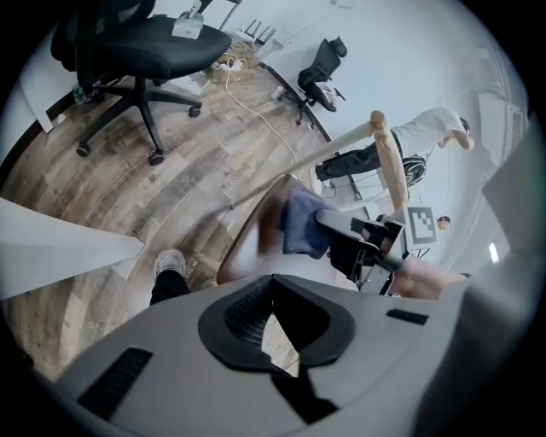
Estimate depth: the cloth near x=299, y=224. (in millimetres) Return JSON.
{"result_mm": 210}
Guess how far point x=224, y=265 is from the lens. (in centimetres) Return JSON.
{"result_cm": 19.5}
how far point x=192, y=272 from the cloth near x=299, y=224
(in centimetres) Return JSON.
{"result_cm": 53.3}
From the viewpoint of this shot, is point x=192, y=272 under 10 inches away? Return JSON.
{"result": false}
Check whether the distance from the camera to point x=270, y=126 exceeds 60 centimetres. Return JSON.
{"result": true}
